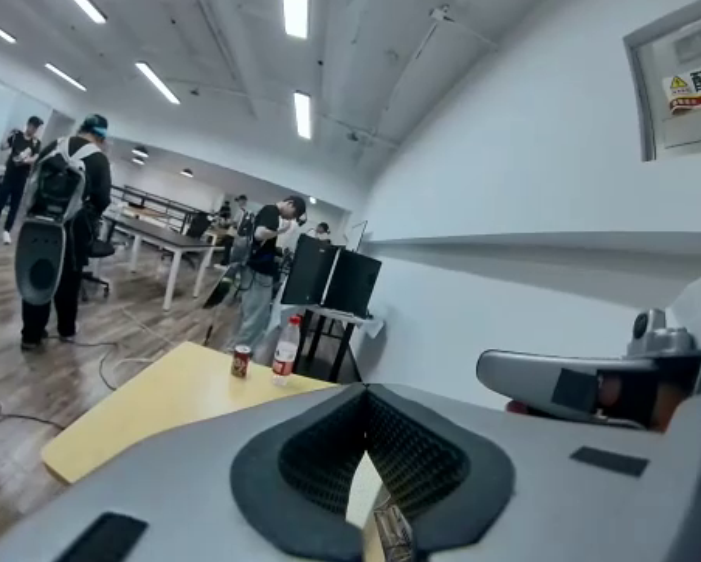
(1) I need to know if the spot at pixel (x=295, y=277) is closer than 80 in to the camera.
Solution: yes
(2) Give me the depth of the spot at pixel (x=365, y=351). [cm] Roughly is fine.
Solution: roughly 239 cm
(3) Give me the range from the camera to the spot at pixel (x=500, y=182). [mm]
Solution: roughly 903 mm
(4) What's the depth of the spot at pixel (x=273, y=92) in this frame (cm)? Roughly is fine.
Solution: roughly 313 cm
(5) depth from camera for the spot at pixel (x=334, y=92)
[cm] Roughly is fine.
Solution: roughly 263 cm
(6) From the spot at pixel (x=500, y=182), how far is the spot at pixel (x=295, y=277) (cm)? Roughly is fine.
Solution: roughly 124 cm
